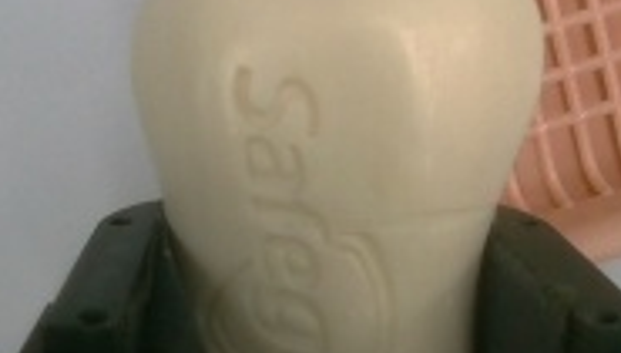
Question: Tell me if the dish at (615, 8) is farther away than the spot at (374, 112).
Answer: yes

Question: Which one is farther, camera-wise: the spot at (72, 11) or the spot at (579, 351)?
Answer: the spot at (72, 11)

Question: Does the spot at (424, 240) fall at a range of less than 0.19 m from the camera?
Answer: yes

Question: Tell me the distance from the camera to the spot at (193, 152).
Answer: roughly 0.082 m

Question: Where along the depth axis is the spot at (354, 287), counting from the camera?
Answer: roughly 0.083 m

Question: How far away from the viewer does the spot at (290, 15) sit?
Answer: roughly 0.078 m

